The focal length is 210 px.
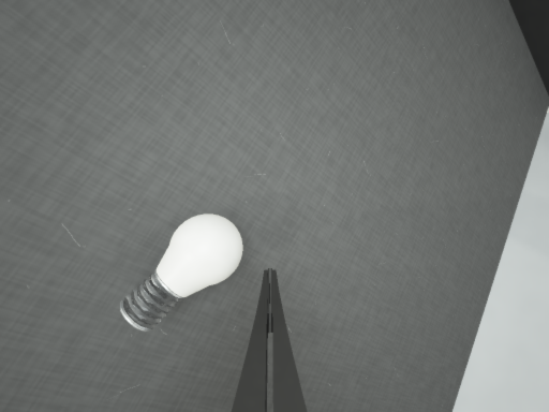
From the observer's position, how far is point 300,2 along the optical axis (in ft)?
0.64

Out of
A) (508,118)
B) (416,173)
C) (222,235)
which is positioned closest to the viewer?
(222,235)

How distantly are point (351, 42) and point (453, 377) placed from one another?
478 millimetres

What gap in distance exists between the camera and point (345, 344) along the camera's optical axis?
230 millimetres

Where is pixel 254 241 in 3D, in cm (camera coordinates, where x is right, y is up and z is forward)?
(-1.7, -3.1, 18.3)

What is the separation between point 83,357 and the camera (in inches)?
5.40

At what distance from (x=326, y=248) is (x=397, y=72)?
22.2 cm

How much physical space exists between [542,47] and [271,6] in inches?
21.07

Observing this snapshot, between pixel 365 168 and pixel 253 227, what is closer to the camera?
pixel 253 227

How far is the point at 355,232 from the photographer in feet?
0.76

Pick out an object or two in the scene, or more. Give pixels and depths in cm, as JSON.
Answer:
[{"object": "bulb", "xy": [186, 268], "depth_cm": 12.2}]

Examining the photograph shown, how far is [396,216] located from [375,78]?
0.520 feet

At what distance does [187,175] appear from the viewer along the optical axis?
15.9 cm

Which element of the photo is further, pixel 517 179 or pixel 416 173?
pixel 517 179

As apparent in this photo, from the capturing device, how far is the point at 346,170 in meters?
0.22

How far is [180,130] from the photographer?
6.15 inches

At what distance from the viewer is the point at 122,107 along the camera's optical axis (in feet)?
0.46

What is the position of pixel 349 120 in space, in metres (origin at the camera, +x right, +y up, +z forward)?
(0.078, 0.089, 0.222)
